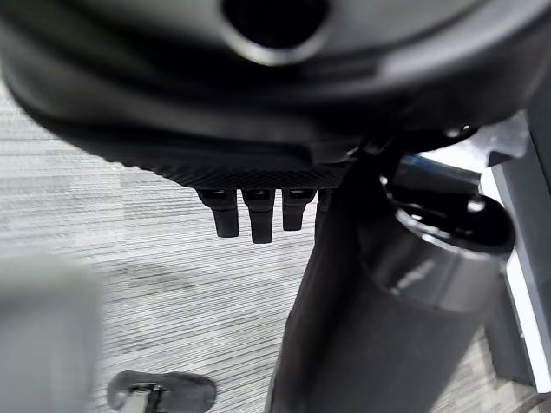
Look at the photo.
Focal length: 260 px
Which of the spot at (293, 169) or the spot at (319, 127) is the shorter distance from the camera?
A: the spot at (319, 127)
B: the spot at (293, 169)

A

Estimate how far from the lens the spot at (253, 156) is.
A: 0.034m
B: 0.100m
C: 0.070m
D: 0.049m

C

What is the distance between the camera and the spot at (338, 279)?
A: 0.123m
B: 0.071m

B

